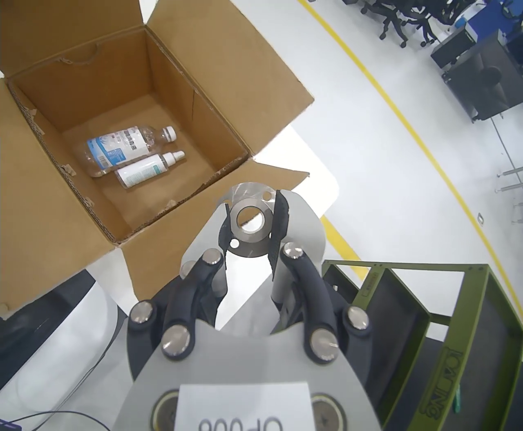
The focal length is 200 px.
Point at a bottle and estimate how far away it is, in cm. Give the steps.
Position in the image: (102, 154)
Endpoints: (120, 130), (133, 162)
Size in the image = √((133 − 120)² + (162 − 130)²) = 35 px
Real size ≈ 6.2 cm
Depth = focal length × real size ÷ size in the image = 200 × 6.2 ÷ 35 = 35.4 cm
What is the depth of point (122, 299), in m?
0.37
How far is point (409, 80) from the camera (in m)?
1.95
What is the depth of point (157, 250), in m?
0.24
